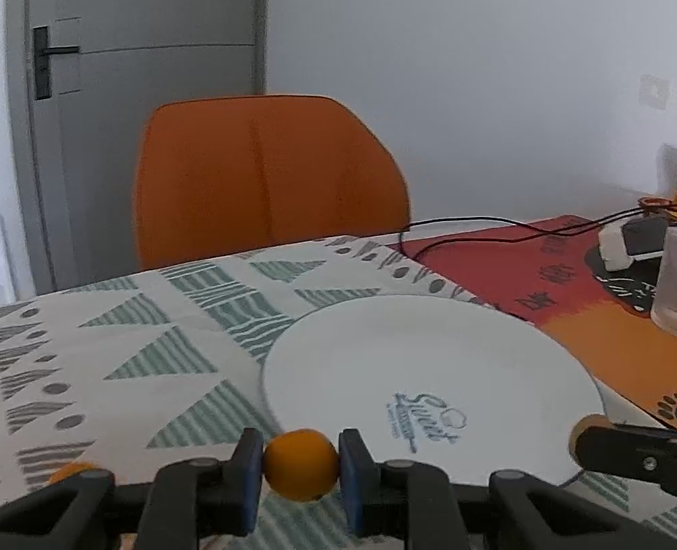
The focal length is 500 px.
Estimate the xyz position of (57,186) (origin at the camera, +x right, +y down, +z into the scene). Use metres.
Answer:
(-0.881, -0.301, 1.401)

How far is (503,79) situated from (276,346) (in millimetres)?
851

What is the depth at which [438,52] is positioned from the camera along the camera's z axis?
3.441 feet

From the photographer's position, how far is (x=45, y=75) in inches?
49.63

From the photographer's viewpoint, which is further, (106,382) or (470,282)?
(470,282)

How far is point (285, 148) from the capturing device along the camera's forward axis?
823mm

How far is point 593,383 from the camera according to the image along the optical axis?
28.0 centimetres

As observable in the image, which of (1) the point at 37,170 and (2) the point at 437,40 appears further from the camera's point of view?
(1) the point at 37,170

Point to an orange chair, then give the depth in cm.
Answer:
(265, 176), 81.3 cm

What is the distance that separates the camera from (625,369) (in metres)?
0.378

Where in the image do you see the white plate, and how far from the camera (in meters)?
(417,358), 0.347 meters

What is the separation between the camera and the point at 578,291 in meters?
0.521

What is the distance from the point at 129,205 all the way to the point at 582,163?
1354 mm

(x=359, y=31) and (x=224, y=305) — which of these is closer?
(x=224, y=305)

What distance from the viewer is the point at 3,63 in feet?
3.830

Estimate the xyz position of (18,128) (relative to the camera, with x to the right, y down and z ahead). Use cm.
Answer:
(-96.0, -47.4, 126.3)

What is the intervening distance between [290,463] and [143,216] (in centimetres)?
57.9

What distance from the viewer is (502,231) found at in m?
0.689

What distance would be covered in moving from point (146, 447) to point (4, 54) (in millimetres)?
1484
